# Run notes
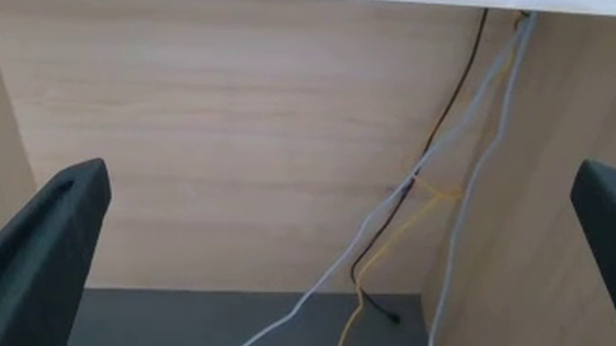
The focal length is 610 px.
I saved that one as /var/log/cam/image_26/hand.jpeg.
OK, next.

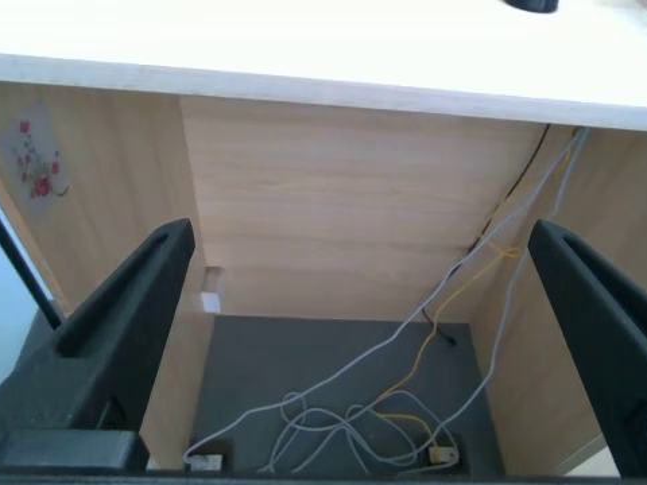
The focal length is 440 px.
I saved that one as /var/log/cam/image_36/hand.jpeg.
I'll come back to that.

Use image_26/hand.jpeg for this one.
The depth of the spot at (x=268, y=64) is 36.4 in.
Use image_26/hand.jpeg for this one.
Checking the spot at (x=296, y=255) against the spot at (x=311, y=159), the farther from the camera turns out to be the spot at (x=296, y=255).
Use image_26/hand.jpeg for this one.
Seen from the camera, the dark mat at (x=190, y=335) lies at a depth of 48.1 in.
